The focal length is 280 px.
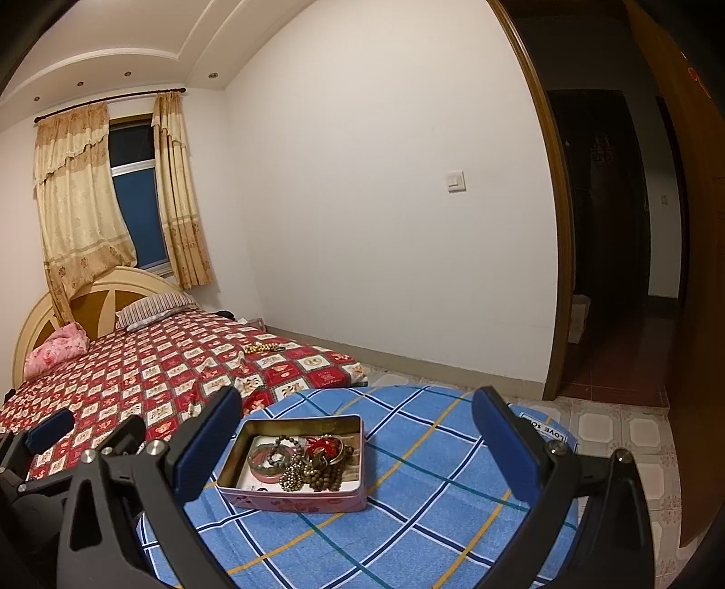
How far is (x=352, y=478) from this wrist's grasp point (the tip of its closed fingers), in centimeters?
28.1

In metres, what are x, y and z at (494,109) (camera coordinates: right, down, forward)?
(0.585, -0.834, 0.828)

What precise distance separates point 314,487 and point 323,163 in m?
1.667

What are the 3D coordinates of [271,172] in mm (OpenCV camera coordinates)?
(-635, -1039, 1870)

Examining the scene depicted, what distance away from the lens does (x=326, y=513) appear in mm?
279

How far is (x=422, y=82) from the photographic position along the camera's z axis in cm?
96.4

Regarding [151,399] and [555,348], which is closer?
[151,399]

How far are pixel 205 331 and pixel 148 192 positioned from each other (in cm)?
161.9

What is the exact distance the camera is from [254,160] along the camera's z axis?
77.21 inches

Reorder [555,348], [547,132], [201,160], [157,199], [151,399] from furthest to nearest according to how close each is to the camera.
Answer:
[201,160]
[157,199]
[555,348]
[547,132]
[151,399]

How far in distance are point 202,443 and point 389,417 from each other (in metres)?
0.399

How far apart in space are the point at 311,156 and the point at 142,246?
1.554 m

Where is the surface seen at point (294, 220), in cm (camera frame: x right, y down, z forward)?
(-42.5, -62.6, 186.2)

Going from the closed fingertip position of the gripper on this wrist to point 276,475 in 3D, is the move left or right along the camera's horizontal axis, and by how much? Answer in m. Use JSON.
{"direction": "left", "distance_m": 0.114}

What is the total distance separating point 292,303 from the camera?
2.217 meters

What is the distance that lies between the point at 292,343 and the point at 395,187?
91.1 centimetres

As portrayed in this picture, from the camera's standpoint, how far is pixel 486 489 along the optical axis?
256mm

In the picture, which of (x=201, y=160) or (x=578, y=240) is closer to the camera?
(x=578, y=240)

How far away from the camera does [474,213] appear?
3.538ft

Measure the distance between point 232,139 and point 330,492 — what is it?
282.2 cm

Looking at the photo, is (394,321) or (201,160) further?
(201,160)

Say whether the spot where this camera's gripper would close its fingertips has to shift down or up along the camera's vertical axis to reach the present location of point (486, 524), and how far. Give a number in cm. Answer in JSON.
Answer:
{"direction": "down", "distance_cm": 20.1}

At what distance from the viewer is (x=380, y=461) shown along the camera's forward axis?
1.158 ft

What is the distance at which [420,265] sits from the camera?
1.351 metres

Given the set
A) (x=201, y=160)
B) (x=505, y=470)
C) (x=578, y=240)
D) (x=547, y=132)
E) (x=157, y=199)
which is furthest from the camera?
(x=201, y=160)

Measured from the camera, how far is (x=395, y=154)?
1.217 meters

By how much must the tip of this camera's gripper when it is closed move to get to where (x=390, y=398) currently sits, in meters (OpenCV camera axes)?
(0.063, 0.124, 0.347)
